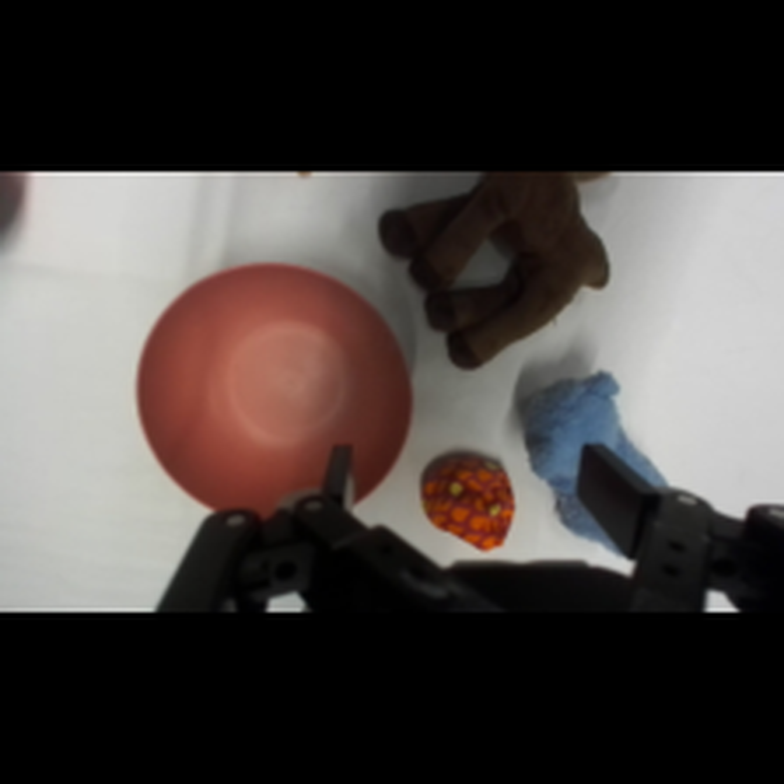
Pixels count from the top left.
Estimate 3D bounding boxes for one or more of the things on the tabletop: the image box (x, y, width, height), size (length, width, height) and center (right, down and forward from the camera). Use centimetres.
1. brown stuffed animal: [382, 172, 227, 196], [12.6, 11.8, 5.4], [7.5, -9.5, 29.2] cm
2. orange patterned ball: [424, 455, 90, 98], [7.0, 5.6, 5.6], [6.2, 8.0, 33.3] cm
3. red bowl: [136, 266, 277, 252], [17.4, 16.2, 5.7], [-7.8, -0.4, 30.7] cm

